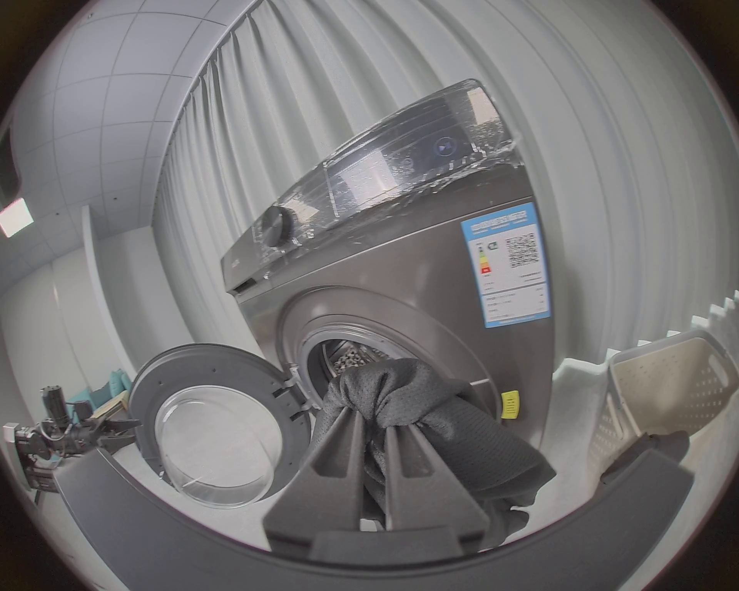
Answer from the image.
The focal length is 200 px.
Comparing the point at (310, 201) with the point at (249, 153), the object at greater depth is the point at (249, 153).
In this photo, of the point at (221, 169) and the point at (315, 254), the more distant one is the point at (221, 169).
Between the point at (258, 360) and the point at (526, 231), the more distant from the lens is the point at (258, 360).
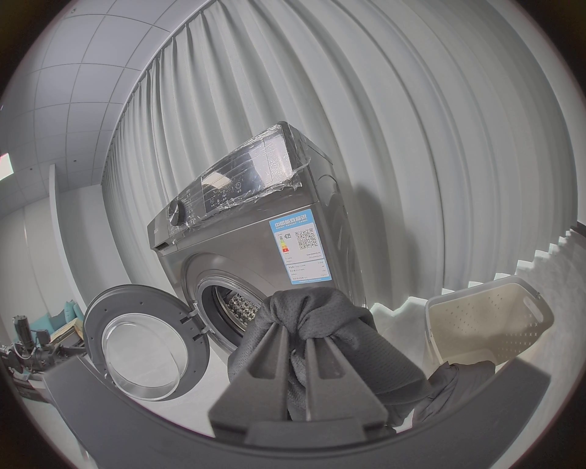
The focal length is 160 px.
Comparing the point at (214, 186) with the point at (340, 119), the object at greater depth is the point at (340, 119).
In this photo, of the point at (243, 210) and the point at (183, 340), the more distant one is the point at (183, 340).
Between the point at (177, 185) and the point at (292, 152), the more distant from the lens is the point at (177, 185).
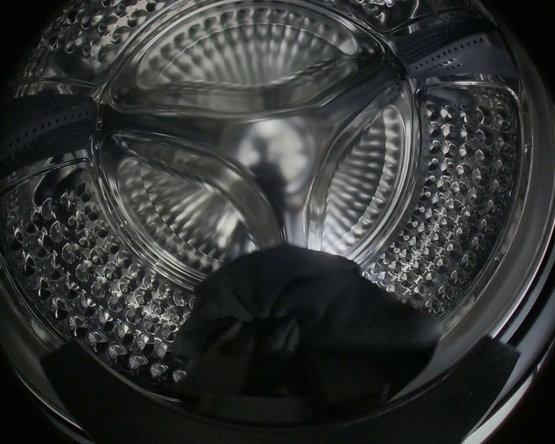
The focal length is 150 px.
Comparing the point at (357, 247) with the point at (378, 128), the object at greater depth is the point at (357, 247).
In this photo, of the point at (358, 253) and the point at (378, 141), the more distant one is the point at (358, 253).
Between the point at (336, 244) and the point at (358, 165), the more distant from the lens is the point at (336, 244).
